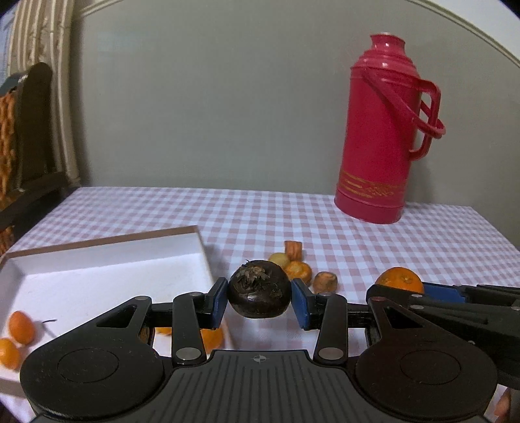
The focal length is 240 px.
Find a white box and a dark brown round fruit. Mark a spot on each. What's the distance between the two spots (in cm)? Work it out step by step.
White box: at (107, 273), depth ≈ 28.1 cm
Dark brown round fruit: at (259, 292), depth ≈ 13.3 cm
Difference across the image ≈ 20.9 cm
Depth difference = 28.1 - 13.3 = 14.8 cm
Straight-line distance = √(difference across the image² + depth difference²) = √(20.9² + 14.8²) = 25.6 cm
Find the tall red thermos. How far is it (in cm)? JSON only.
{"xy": [385, 137], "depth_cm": 35.9}
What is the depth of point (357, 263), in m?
0.33
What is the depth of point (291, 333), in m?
0.23
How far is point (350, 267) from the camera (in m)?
0.32
